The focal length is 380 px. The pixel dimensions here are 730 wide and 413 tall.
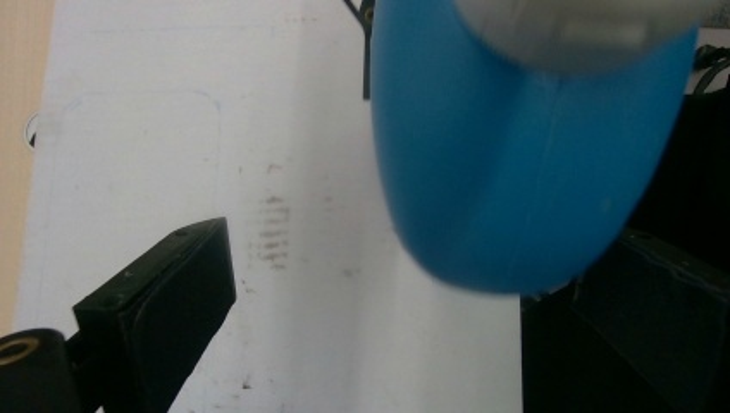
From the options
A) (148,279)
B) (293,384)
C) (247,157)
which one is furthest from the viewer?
(247,157)

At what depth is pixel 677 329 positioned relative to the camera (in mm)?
67

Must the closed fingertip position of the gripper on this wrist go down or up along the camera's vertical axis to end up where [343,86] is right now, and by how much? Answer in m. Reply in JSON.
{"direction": "up", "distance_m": 0.132}

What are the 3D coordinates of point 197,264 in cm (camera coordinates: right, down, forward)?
(-3.7, 1.2, 8.1)

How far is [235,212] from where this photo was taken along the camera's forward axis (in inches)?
14.79

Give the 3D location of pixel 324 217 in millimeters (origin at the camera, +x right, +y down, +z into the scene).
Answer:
(-40, 11, 370)

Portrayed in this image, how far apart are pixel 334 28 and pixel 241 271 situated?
27.0 cm

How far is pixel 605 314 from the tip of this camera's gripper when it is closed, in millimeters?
56

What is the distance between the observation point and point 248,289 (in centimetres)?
36.5

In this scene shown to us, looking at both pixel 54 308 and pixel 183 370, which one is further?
pixel 54 308

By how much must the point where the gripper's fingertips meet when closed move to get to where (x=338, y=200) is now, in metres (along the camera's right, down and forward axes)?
(-0.036, -0.014, 0.258)

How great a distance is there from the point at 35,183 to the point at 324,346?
35.0cm

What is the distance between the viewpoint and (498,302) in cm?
35.2

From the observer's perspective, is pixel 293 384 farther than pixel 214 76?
No

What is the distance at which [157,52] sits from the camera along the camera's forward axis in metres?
0.404

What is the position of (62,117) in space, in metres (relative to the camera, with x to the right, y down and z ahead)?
(-0.326, -0.096, 0.399)

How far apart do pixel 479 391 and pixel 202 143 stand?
365mm

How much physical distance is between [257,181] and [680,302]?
1.169 ft

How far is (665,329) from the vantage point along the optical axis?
69 millimetres

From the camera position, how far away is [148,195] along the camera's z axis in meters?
0.383

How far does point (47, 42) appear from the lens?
41.7 centimetres

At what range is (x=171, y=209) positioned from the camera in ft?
1.246

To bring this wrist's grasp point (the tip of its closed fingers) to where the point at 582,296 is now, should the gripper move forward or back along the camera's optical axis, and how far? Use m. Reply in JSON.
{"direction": "back", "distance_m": 0.022}

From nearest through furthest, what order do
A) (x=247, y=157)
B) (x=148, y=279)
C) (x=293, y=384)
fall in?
(x=148, y=279), (x=293, y=384), (x=247, y=157)

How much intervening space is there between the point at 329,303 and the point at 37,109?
393 mm

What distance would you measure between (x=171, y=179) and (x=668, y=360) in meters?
0.410
